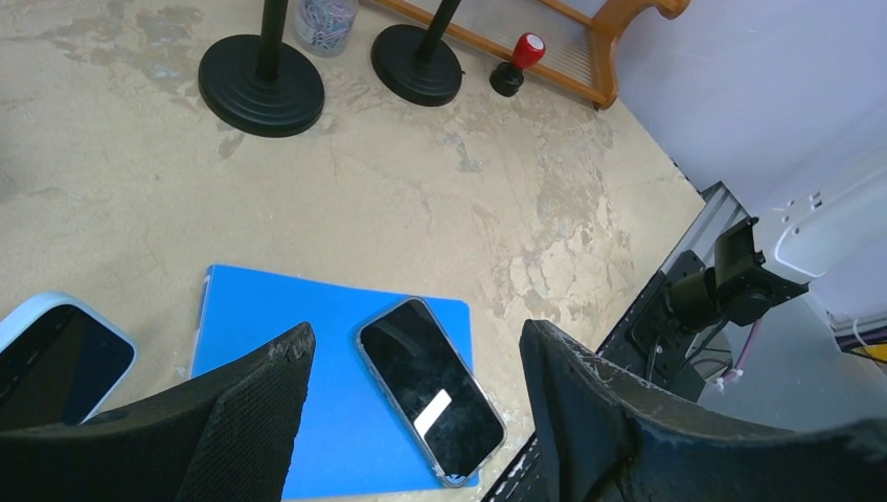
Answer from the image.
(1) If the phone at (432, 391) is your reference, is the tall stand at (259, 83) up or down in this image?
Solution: Up
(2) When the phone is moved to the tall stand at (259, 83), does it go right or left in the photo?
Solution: Left
